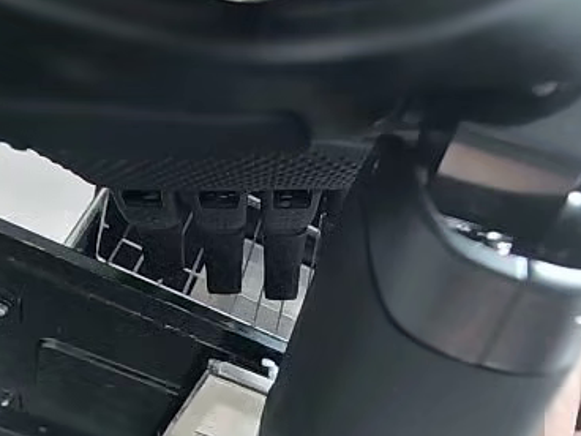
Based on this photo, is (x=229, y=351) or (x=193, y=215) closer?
(x=193, y=215)

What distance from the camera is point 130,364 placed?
9.27 inches

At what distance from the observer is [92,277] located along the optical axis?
19.8 cm

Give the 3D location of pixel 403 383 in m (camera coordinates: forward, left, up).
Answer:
(0.066, -0.016, -0.023)

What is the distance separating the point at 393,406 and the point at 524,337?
0.020 meters

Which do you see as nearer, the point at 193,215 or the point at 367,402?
the point at 367,402

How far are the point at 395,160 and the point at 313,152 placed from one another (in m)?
0.017

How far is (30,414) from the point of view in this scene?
29.0cm

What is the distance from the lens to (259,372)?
213 millimetres

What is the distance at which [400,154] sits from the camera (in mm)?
66

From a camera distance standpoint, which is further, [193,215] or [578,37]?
[193,215]

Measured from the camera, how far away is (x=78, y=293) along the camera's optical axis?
207 millimetres

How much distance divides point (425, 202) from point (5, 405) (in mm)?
324

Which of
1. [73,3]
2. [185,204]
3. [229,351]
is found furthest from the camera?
[229,351]

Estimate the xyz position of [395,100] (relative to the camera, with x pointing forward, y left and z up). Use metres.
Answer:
(0.061, -0.013, 0.014)

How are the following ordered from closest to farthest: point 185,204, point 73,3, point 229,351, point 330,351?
1. point 73,3
2. point 330,351
3. point 185,204
4. point 229,351

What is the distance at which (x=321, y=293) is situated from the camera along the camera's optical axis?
7.3 centimetres

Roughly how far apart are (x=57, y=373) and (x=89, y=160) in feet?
0.734

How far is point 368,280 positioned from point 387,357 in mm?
11

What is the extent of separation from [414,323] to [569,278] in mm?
19

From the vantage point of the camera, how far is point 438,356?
63 millimetres

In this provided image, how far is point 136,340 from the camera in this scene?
22.1cm

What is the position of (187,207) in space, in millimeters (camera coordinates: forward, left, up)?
(128, 28, 3)
